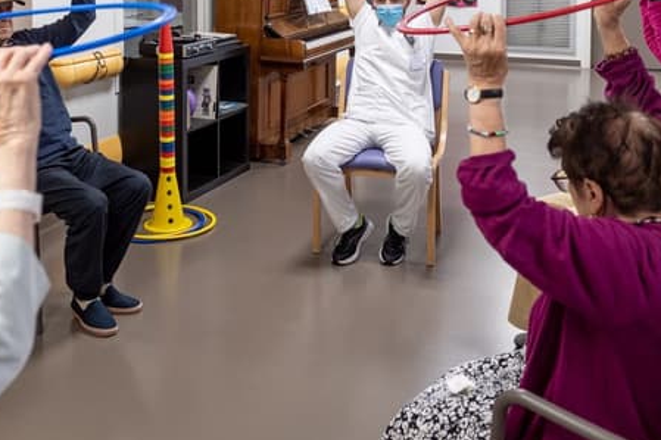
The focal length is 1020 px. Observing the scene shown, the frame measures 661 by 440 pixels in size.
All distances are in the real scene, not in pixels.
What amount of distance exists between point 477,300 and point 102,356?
1615mm

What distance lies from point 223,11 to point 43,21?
6.53 ft

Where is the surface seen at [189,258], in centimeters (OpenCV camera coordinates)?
(-68, 18, 491)

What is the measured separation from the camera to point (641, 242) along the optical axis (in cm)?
173

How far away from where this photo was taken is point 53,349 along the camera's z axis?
12.4 ft

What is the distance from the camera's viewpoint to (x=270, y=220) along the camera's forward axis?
18.4ft

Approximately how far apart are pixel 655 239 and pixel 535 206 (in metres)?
0.22

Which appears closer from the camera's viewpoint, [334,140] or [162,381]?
[162,381]

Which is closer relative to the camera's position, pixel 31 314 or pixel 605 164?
pixel 31 314

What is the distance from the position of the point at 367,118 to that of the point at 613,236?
3310 millimetres

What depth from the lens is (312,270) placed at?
478cm

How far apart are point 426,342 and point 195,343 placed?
881mm

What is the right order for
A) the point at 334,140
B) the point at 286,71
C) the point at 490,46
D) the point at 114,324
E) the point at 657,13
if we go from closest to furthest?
the point at 490,46
the point at 657,13
the point at 114,324
the point at 334,140
the point at 286,71

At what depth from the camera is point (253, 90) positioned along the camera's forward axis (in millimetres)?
6887

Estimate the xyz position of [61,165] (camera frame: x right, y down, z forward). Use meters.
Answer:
(-1.09, -0.22, 4.08)

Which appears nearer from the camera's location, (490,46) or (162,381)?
(490,46)

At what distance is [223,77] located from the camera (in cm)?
684

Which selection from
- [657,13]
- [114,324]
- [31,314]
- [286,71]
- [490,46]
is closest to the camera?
[31,314]

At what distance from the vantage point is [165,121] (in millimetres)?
5219

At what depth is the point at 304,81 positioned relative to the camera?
25.8 feet

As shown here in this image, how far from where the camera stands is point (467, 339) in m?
3.97

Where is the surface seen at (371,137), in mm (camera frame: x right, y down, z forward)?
(199, -400, 4936)

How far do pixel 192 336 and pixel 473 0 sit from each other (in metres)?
8.25
